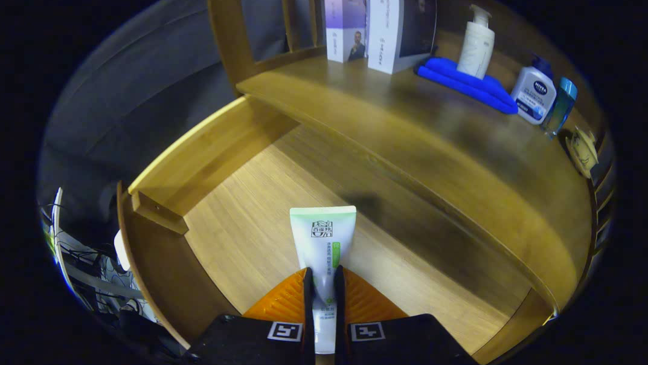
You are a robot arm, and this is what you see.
Q: Is the brown wooden countertop at (420, 148) at a shallower depth than the folded blue cloth at (465, 82)? (yes/no)
A: yes
Q: What's the camera's distance to the open drawer at (239, 221)? No need to be exact. Tell me briefly.
A: Roughly 21 cm.
Q: Give me the depth of the spot at pixel (255, 275). No need to be exact. Tell me briefly.
A: About 18 cm.
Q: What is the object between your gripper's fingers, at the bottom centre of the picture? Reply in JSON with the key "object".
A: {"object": "white and green squeeze tube"}
Q: depth from camera for the spot at pixel (452, 265)
No need to be exact. Tell me briefly.
A: Somewhere near 16 cm.
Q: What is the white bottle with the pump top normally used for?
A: Dispensing liquid, such as soap or lotion
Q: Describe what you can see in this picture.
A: A gripper with orange fingers holds a white and green tube over an open wooden drawer, with boxes, bottles and a folded blue cloth on the wooden surface above it.
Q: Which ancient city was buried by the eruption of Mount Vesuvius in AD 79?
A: The Roman city of Pompeii was buried by the eruption.
